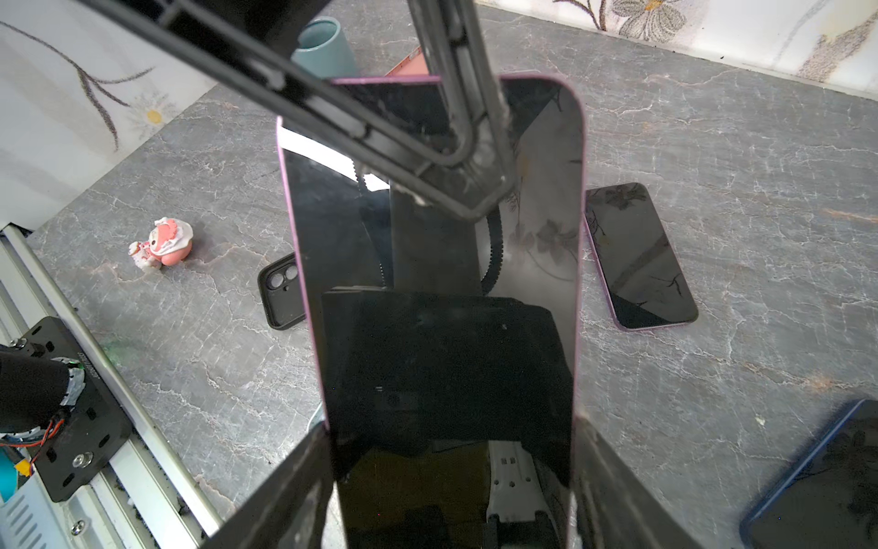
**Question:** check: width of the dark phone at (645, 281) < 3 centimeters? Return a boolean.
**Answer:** false

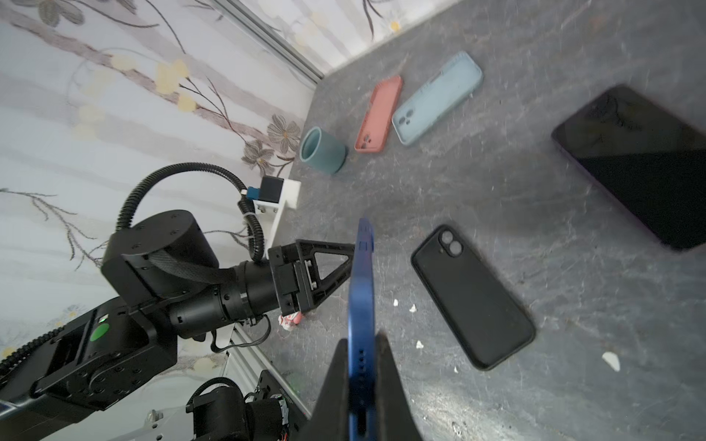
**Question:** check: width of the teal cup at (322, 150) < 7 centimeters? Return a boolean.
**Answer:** false

